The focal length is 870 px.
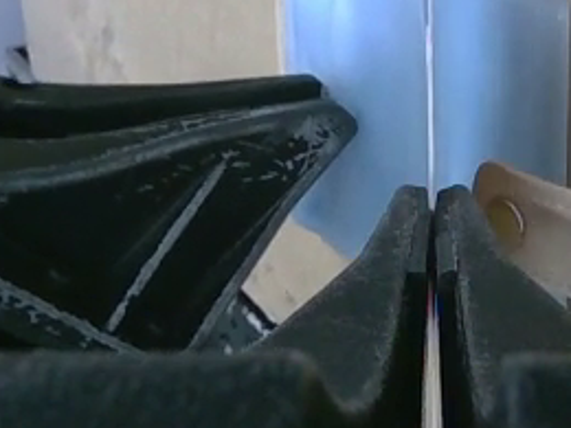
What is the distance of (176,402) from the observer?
0.036 m

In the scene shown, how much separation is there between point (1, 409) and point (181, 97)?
0.197 m

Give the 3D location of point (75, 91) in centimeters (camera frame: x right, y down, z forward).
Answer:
(-5.3, -3.2, 23.2)

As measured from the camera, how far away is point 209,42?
1.146 ft

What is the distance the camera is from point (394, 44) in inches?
8.47

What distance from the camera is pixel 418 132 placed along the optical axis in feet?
0.705

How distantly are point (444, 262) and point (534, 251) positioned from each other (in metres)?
0.079

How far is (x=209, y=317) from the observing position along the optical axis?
0.231m

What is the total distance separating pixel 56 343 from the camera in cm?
21.2

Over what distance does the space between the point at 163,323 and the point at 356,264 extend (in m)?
0.128

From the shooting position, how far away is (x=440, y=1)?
19.6 cm

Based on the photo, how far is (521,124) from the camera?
0.179 m

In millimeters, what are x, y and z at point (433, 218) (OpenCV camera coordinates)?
(22, 1, 127)

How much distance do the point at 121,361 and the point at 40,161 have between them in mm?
171

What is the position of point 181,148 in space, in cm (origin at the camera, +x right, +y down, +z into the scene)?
(-2.4, -1.6, 21.1)

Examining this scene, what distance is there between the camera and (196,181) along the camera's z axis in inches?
8.53

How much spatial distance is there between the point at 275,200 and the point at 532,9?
8.9cm

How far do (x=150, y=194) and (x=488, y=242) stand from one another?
117 mm
